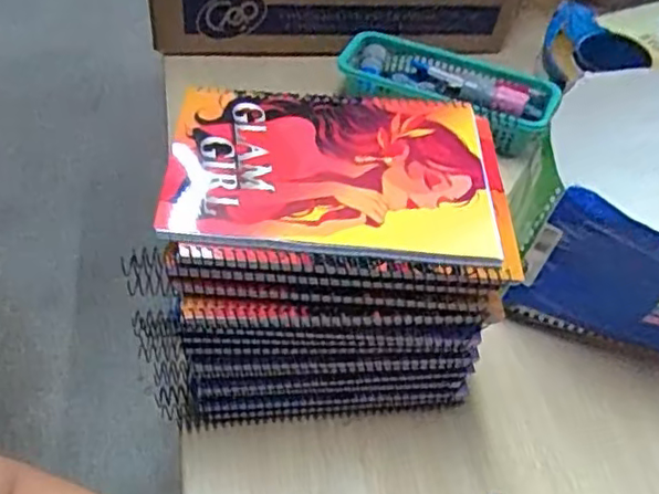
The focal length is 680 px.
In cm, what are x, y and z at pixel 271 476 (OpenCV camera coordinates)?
(-4.2, 16.4, 46.4)

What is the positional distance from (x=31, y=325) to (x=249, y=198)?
4.790 feet

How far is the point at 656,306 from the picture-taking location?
517mm

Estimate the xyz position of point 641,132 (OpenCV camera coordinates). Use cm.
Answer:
(27.4, -9.7, 64.8)

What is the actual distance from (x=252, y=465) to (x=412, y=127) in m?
0.26

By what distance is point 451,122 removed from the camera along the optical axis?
483mm

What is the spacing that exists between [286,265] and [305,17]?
52.6 centimetres

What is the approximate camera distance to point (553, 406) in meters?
0.54

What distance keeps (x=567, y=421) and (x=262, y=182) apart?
309mm

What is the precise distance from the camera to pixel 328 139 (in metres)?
0.46

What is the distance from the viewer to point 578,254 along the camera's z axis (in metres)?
0.52

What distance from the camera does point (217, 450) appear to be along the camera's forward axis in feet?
1.54

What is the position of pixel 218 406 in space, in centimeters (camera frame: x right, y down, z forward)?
(-8.1, 11.5, 47.2)

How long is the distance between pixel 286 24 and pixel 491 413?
20.76 inches

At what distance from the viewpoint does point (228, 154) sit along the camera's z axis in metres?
0.43

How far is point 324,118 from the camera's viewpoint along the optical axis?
47.5cm

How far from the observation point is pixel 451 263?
39.5cm
